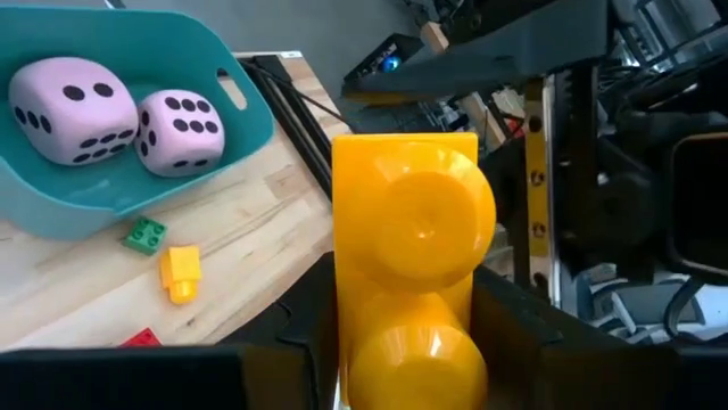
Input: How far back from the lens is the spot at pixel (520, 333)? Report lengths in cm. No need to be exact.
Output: About 6 cm.
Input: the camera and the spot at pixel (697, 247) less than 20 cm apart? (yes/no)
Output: Yes.
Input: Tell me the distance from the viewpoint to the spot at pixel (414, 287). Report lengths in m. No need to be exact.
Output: Approximately 0.07 m.
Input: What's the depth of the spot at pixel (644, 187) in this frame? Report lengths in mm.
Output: It's about 121 mm away.
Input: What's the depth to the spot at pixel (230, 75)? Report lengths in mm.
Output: Maybe 486 mm.
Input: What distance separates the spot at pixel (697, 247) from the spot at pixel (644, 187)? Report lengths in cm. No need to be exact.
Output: ~3 cm
